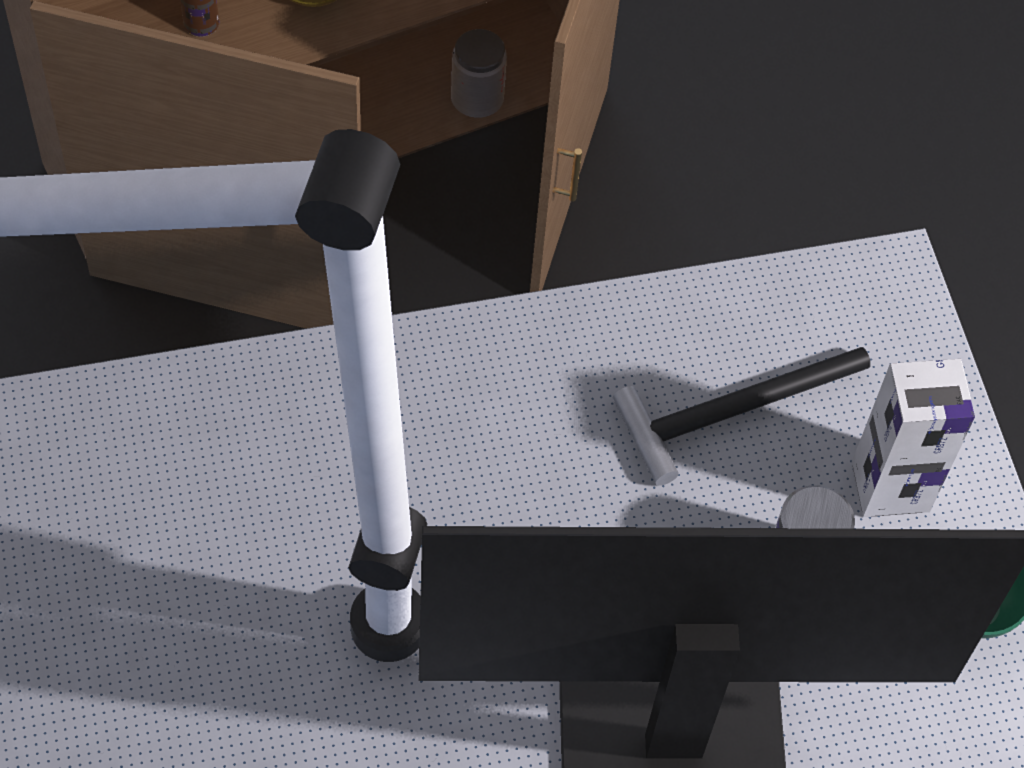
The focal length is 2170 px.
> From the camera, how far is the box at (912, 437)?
~2.13 m
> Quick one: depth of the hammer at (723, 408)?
~2.31 m
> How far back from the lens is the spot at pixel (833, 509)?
~2.16 m
